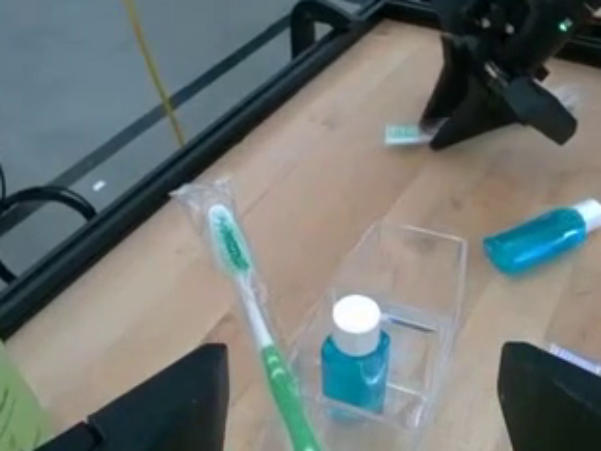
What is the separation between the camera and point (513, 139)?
547 millimetres

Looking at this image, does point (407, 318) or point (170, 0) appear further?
point (170, 0)

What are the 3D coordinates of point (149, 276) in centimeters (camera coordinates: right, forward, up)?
(-10.8, 44.7, -3.7)

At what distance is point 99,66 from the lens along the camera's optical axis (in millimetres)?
2479

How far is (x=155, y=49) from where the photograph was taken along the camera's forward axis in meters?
2.558

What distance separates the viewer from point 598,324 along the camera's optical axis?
39.5 centimetres

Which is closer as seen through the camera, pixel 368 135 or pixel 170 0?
pixel 368 135

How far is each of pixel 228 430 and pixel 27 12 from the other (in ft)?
9.786

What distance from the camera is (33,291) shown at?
0.420m

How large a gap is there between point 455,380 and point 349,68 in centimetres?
38.2

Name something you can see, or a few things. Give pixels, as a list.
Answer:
- clear holder (424,318)

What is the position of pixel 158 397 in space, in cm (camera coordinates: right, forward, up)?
(-1.9, 8.2, -2.3)

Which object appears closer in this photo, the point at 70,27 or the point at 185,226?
the point at 185,226

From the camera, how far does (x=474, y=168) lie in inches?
20.47

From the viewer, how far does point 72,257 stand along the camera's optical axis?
44.1 cm

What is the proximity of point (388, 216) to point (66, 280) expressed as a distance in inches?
9.45

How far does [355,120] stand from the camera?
1.900 feet

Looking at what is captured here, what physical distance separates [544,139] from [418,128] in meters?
0.108
